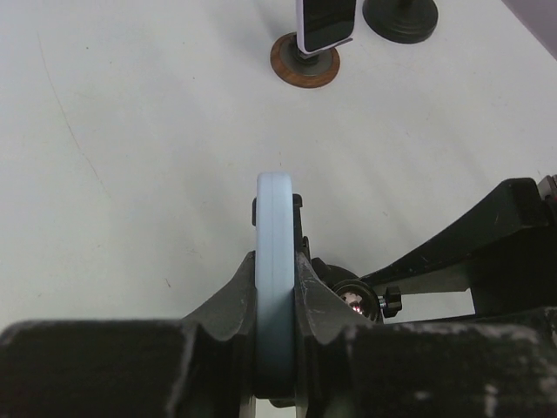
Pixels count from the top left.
the depth at the spot at (324, 165) in mm? Use a full sentence. Along the camera's viewing axis, the spot at (324, 165) is 401 millimeters out.
Which of the spot at (452, 175) or the spot at (126, 306) is the shorter distance from the camera? Use a full sentence. Between the spot at (452, 175) and the spot at (126, 306), the one closer to the camera is the spot at (126, 306).
The spot at (239, 106) or the spot at (472, 55), farther from camera? Use a full sentence. Of the spot at (239, 106) and the spot at (472, 55), the one with the larger depth is the spot at (472, 55).
Given the spot at (141, 76) and the spot at (537, 26), return the one closer to the camera. Use a full sentence. Of the spot at (537, 26) and the spot at (141, 76), the one nearer the lens is the spot at (141, 76).
need distance the spot at (537, 26) to the spot at (141, 76)
[mm] Use a full sentence. The real-world distance between the spot at (537, 26) and the spot at (141, 76) is approximately 625 millimeters.
